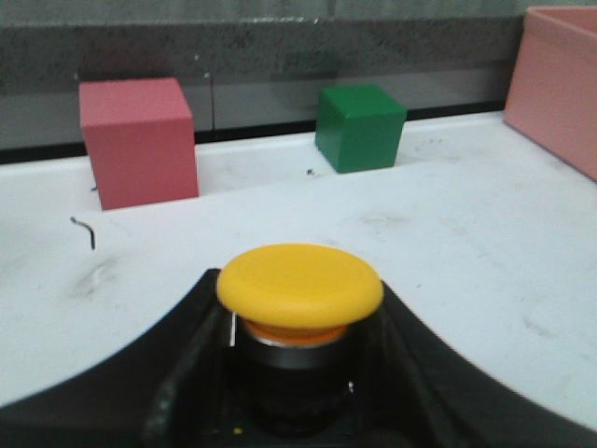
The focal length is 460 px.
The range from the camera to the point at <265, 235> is 27.8 cm.
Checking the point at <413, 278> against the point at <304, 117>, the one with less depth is the point at <413, 278>.
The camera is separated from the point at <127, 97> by 27.9 cm.
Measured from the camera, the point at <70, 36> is 28.4 cm away.
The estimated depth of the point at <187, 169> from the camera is 28.6 cm.
